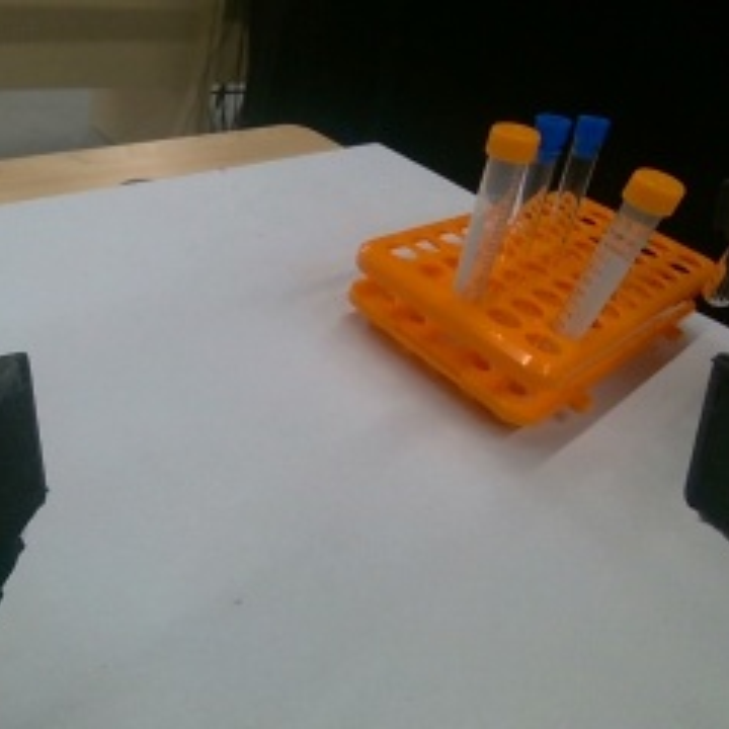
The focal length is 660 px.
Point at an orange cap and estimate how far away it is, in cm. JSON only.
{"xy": [654, 189], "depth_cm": 26.2}
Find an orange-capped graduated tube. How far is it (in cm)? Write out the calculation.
Location: (511, 141)
Opposite edges: (467, 295), (518, 126)
Size in the image = sqrt((518 - 467)^2 + (295 - 126)^2) = 177 px
Real size: about 7.9 cm
Distance from the camera = focal length * real size / size in the image = 660 * 7.9 / 177 = 29.5 cm
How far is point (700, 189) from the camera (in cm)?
96.6
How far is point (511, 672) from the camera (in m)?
0.225
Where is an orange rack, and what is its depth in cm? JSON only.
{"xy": [490, 341], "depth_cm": 30.4}
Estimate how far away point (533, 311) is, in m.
0.338
